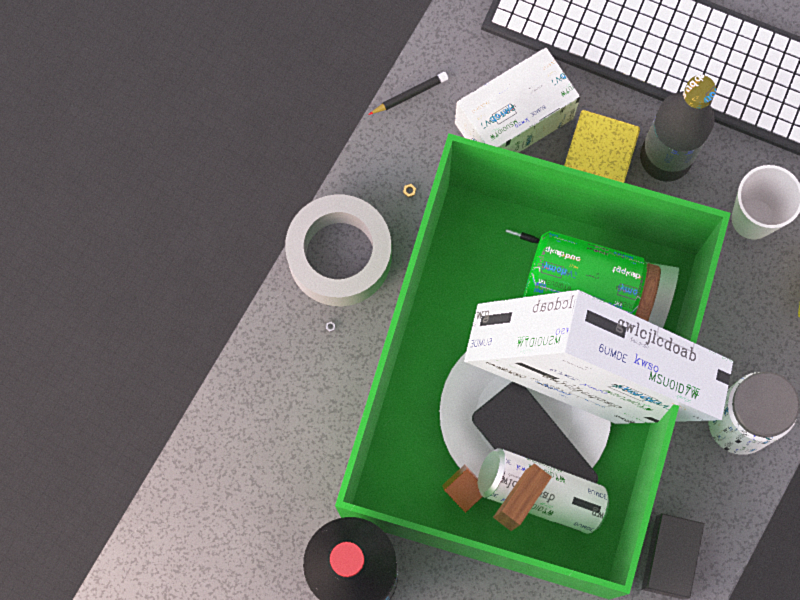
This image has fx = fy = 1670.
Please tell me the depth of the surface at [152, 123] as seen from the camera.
2.63 meters
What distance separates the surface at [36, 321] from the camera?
2.57 meters
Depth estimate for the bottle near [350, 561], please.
1.50 meters
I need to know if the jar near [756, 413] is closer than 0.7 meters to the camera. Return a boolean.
False
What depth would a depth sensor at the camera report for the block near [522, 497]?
1.68 meters
